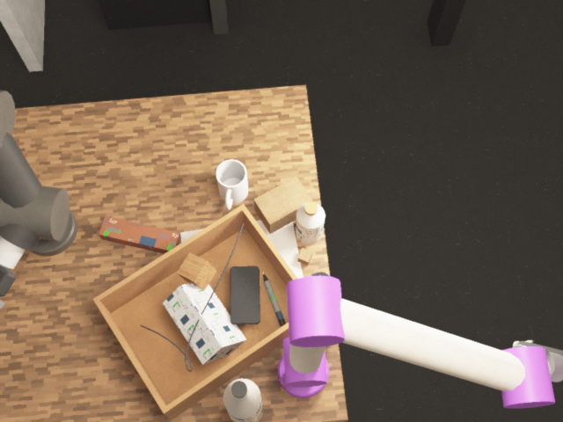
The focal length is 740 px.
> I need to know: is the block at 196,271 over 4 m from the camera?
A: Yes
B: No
B
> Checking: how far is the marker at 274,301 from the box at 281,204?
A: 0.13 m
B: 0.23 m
B
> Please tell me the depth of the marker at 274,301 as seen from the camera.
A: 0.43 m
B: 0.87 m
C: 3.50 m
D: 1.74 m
D
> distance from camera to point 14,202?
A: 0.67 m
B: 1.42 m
B
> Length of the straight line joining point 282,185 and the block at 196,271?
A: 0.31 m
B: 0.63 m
A
